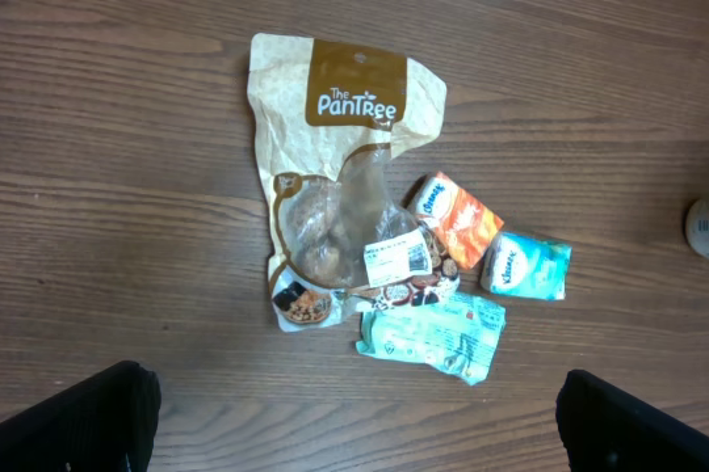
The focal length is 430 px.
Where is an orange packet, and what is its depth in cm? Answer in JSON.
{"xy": [464, 223], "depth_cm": 35.1}
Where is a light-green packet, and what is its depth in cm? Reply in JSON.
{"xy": [440, 334], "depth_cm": 34.5}
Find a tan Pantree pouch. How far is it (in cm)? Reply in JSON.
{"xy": [347, 100], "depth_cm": 28.7}
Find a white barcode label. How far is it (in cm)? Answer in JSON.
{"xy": [397, 257], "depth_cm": 30.9}
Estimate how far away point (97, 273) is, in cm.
30.9
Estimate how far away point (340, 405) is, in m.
0.35
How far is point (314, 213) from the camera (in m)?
0.32
